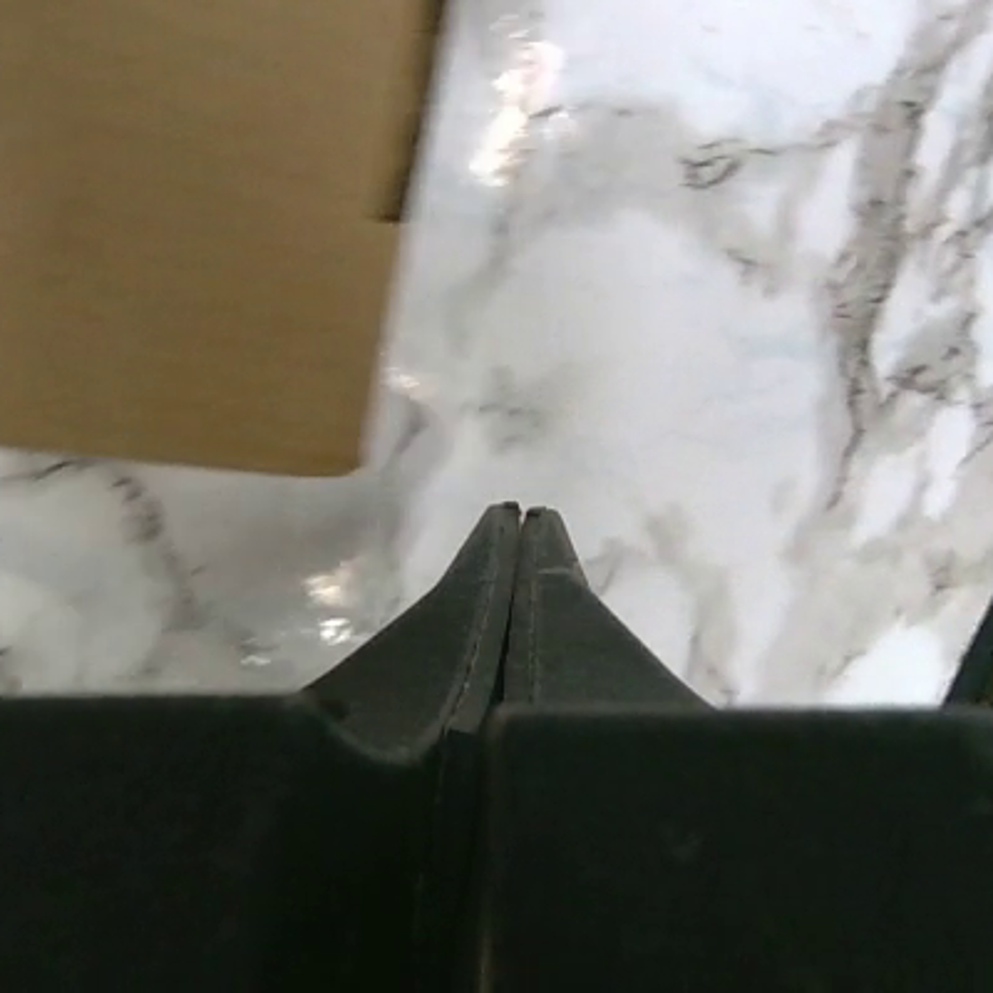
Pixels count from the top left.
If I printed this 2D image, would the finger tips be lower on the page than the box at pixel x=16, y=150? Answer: Yes.
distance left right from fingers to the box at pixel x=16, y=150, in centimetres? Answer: Probably 5.2 centimetres left.
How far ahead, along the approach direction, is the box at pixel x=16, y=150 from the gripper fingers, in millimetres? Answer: 5 millimetres or so.
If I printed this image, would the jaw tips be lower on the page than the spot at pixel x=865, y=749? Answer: No.
